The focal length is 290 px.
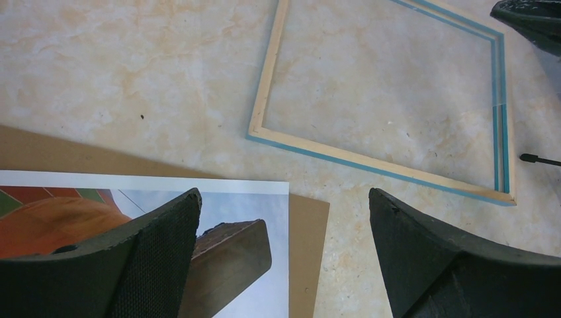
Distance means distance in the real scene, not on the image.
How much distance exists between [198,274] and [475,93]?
20.98 inches

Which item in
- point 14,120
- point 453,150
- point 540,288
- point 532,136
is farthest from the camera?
point 532,136

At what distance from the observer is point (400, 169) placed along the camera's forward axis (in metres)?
0.40

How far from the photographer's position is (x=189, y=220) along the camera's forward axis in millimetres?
129

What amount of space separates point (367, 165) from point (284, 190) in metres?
0.12

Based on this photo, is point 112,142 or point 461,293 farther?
point 112,142

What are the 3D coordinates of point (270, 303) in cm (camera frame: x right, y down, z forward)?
(-1.7, 17.1, 33.6)

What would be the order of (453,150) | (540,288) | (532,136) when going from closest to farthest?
(540,288), (453,150), (532,136)

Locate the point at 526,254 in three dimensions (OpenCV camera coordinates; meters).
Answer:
(0.059, 0.023, 0.068)

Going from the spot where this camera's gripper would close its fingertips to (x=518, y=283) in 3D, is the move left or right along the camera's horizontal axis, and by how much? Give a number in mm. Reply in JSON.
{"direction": "right", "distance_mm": 44}

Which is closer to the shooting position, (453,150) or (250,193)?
(250,193)

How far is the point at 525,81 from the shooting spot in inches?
21.52

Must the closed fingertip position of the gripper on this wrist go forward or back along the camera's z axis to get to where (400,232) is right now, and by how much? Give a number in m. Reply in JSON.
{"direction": "back", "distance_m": 0.042}

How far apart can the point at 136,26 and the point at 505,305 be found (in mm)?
442

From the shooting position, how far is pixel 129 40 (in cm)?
36.3

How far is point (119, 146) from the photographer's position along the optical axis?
333mm

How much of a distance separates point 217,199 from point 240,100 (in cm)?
13.6

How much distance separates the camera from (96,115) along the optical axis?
33.4 cm

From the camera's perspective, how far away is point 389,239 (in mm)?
117

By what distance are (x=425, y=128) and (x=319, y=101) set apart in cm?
18.2

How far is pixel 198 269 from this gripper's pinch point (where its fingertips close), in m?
0.23

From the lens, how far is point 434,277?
83mm

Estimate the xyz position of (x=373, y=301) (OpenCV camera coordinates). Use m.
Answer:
(0.116, 0.187, 0.372)

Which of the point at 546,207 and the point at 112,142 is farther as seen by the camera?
the point at 546,207

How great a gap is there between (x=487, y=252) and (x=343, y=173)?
13.16 inches

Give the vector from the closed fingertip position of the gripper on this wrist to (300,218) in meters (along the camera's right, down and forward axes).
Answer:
(0.019, 0.057, 0.217)

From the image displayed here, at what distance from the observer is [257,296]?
33.3cm
